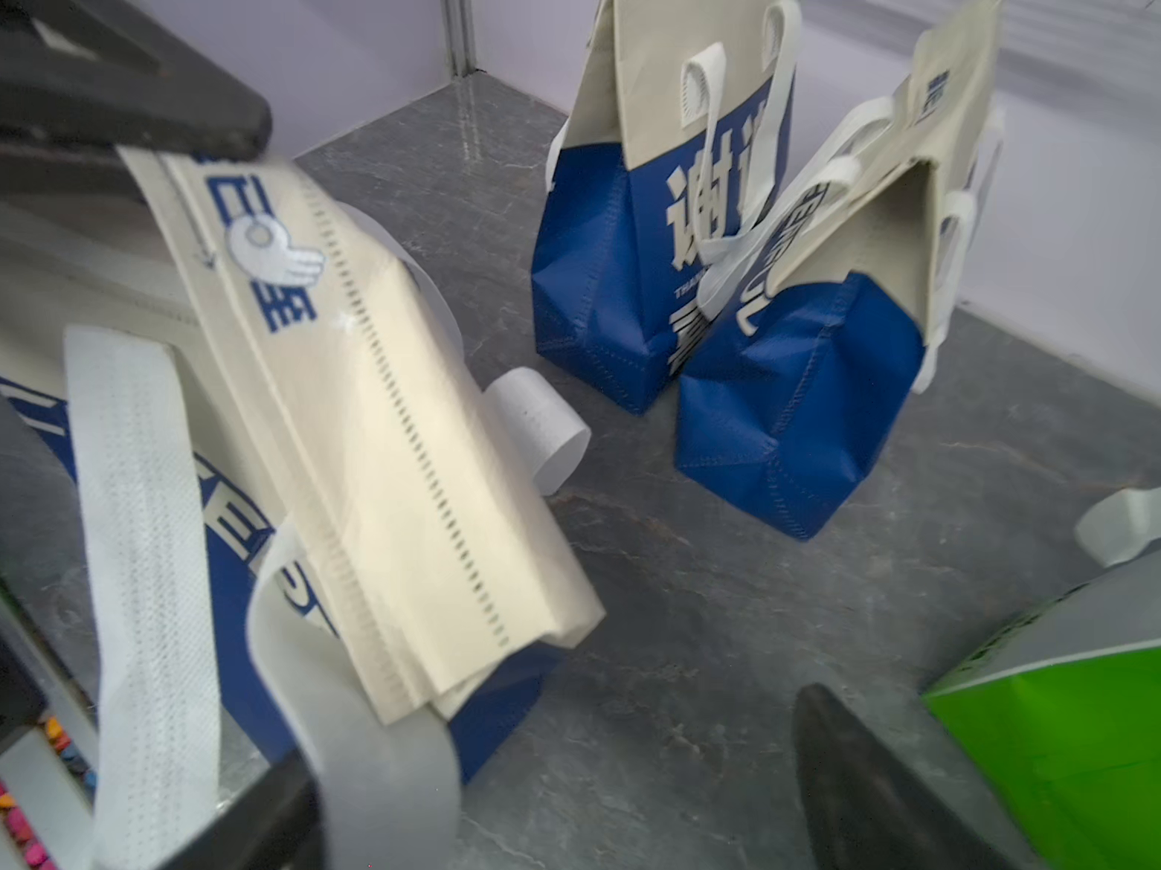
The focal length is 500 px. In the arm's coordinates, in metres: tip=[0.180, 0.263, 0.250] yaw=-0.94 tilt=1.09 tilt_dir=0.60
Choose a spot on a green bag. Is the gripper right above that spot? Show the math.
Green bag: at (1118, 711)
Going straight down, the gripper lands at: (561, 789)
Offset right in the picture ≈ 0.245 m
Offset up in the picture ≈ 0.025 m
Picture right, in the arm's axes = (cos(yaw), sin(yaw)) = (cos(-0.94), sin(-0.94)) = (0.590, -0.808)
Picture up, in the arm's axes = (-sin(yaw), cos(yaw)) = (0.808, 0.590)
Move = offset right × picture right + offset up × picture up = 0.245 × (0.590, -0.808) + 0.025 × (0.808, 0.590) = (0.165, -0.183) m
New position = tip + move = (0.180, 0.263) + (0.165, -0.183) = (0.345, 0.080) m
Distance to move = √(0.165² + (-0.183)²) = 0.246 m
Lined up (within 0.02 m)? 0.246 ≥ 0.02, so no
